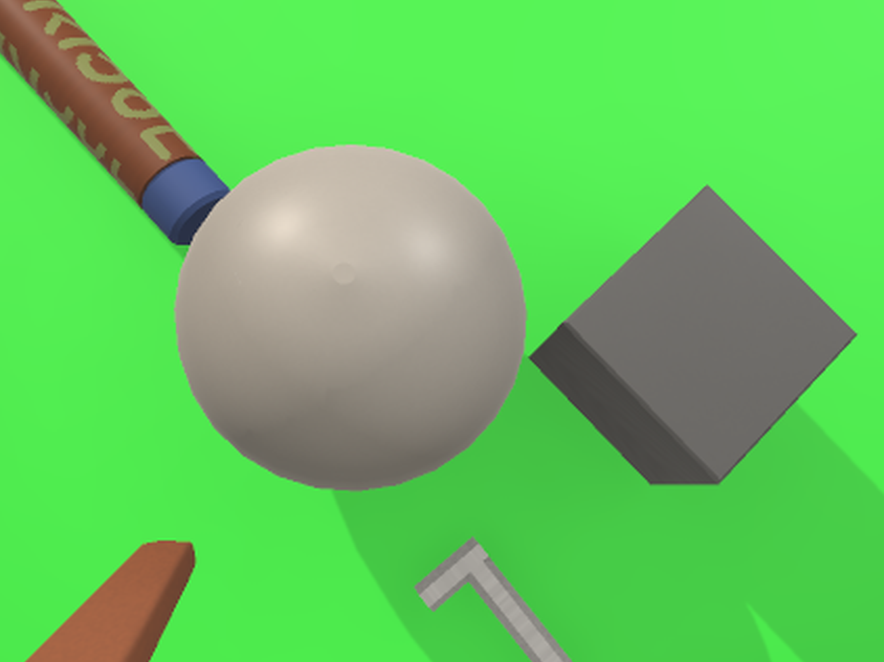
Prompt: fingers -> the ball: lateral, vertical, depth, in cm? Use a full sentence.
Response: The end effector reaches the ball with its fingertips after moving 2.7 centimetres left, 3.8 centimetres up and 0.4 centimetres forward.

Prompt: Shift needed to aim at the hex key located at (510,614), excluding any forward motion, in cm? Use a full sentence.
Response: To center the hex key located at (510,614) on the tool axis, the gripper moves 0.5 centimetres left and 3.1 centimetres down.

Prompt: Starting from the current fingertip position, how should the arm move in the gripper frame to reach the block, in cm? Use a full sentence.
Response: The TCP reaches the block after a tool-frame translation of 2.5 centimetres right, 2.3 centimetres up and 2.6 centimetres forward.

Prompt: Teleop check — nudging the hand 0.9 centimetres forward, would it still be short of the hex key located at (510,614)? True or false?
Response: true

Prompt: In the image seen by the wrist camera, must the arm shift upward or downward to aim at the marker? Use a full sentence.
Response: Judging by the wrist camera, the tool tip reaches alignment with the marker by moving up.

